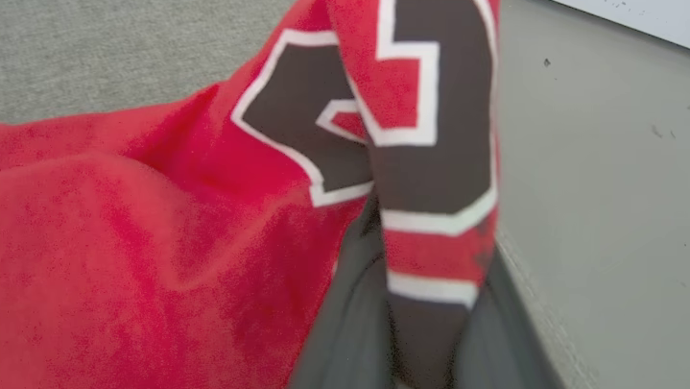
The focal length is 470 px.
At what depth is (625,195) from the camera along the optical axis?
57.6 cm

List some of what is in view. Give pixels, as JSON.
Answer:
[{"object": "garment", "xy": [42, 276]}]

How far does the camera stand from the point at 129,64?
0.173 metres

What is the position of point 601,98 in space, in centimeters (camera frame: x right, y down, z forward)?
(39.3, -14.6, 66.2)

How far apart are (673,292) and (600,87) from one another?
0.324 metres

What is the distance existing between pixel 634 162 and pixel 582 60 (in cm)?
19.8

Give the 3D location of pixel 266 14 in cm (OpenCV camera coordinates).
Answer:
(-3.4, -7.7, 20.0)

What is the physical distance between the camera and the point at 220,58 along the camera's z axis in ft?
0.598

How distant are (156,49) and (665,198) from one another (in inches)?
25.49

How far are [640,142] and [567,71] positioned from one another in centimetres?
15.5

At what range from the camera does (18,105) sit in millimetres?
159

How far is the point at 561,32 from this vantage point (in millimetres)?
727

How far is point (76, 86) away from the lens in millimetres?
165

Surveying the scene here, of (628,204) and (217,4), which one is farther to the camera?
(628,204)

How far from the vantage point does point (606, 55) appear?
716 mm

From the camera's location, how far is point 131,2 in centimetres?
18.7
